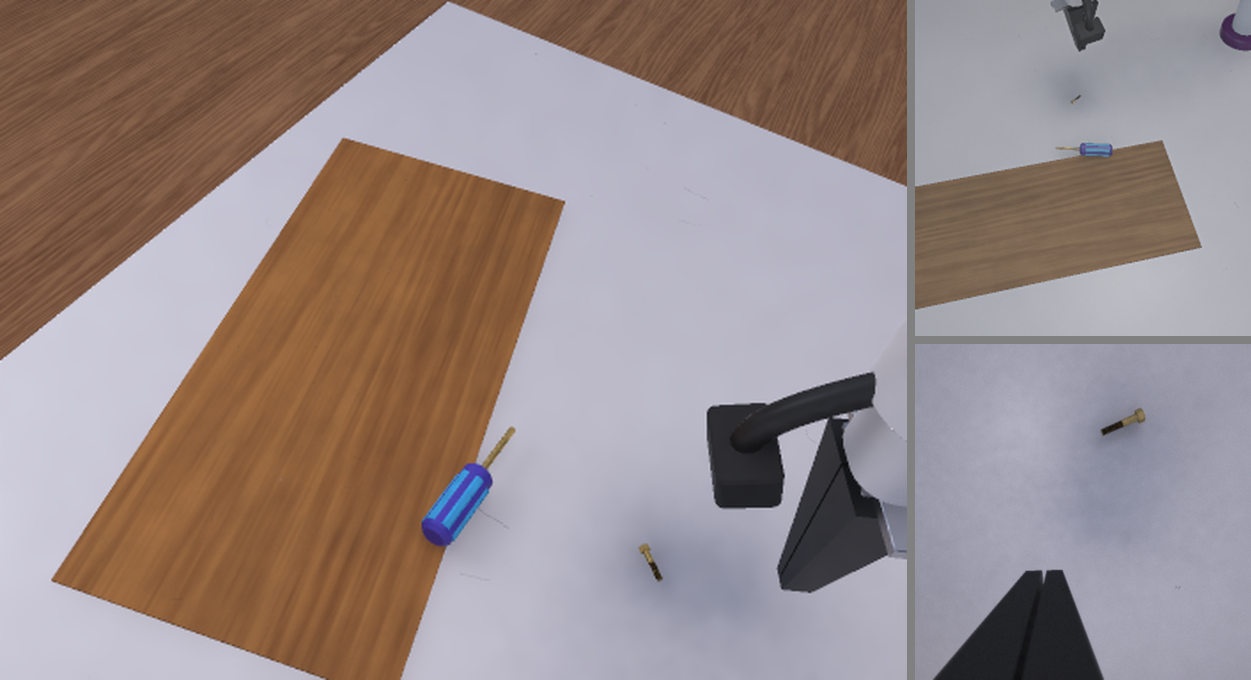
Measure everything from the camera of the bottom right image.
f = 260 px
**Depth estimate for the spot at pixel (1178, 472), please. (Unit: centimeters) Answer in JSON.**
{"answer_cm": 14.8}

**Which is more close to camera, the spot at pixel (1195, 496) or the spot at pixel (1027, 386)? Answer in JSON.**
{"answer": "spot at pixel (1027, 386)"}

**How far does the camera sit from the bolt at (1125, 422) in centimeters? Answer in JSON.**
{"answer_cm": 13.3}

